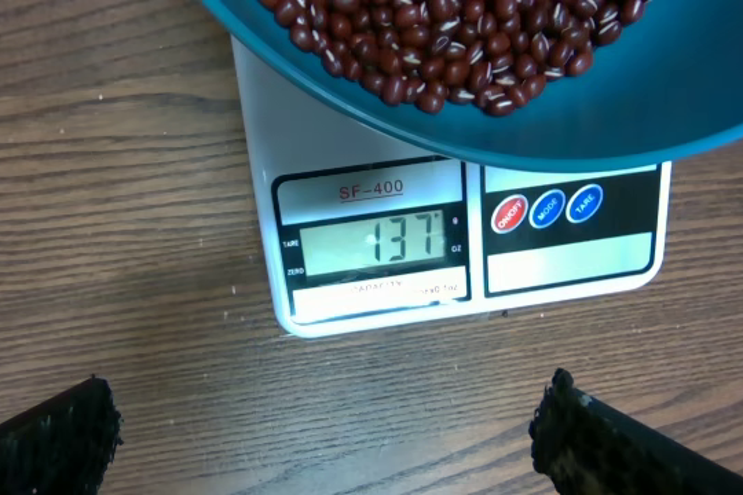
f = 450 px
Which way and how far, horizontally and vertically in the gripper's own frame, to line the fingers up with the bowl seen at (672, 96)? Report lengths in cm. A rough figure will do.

8 cm right, 6 cm up

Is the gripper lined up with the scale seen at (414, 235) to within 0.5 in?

no

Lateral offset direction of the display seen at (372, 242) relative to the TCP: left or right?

right

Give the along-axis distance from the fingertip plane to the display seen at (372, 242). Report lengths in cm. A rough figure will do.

roughly 8 cm

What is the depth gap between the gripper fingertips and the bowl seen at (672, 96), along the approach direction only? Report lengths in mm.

roughly 36 mm

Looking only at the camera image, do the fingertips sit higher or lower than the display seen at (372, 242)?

lower

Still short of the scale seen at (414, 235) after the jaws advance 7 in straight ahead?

no

